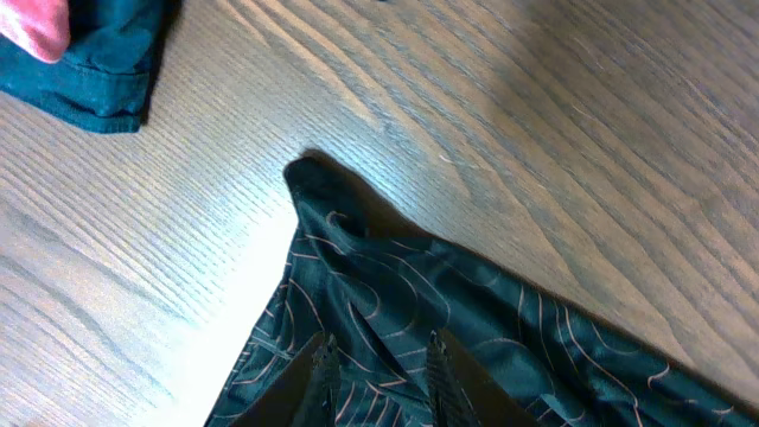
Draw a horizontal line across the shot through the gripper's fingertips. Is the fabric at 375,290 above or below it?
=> above
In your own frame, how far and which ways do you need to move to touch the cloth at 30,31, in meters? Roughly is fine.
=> left: 0.14, up: 0.07, forward: 0.10
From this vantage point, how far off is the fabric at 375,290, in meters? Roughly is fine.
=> 0.21
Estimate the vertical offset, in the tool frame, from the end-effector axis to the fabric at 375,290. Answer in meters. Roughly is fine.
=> down: 0.06
